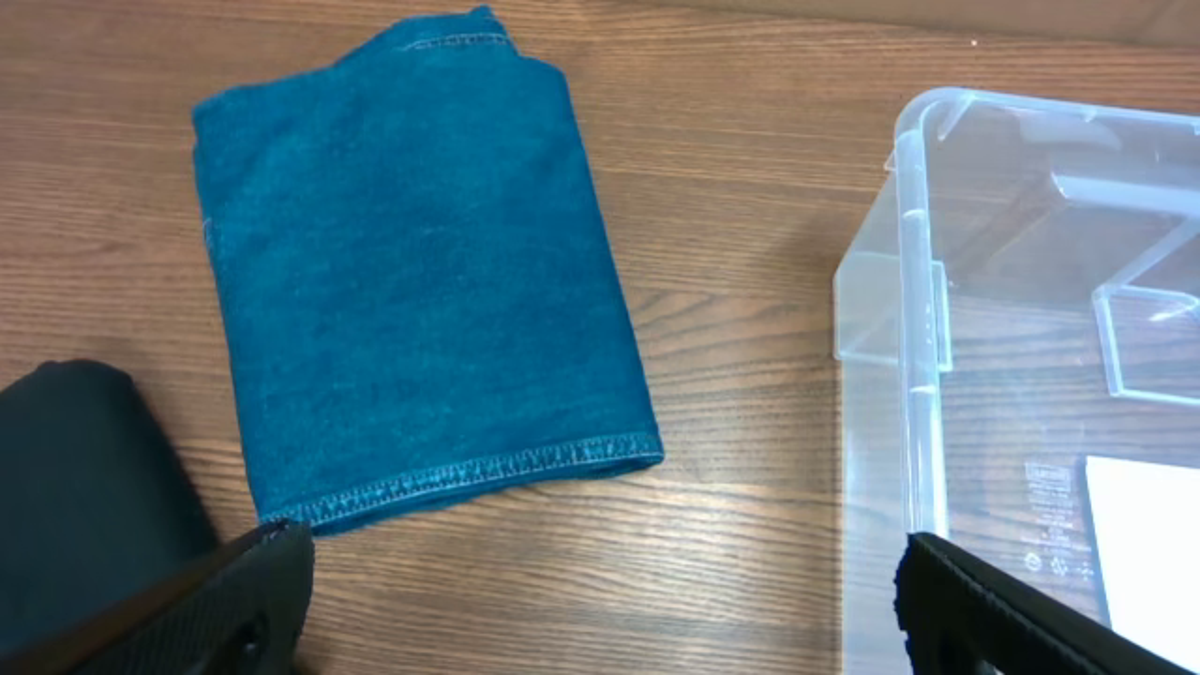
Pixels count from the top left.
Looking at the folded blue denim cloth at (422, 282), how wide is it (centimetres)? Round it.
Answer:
I'd say 22 cm.
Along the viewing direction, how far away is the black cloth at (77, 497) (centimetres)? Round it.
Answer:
Looks like 31 cm.
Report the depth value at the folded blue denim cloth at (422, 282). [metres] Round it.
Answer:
The camera is 0.33 m from the folded blue denim cloth at (422, 282).
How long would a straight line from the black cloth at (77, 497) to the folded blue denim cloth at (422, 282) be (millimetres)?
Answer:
Somewhere around 205 mm.
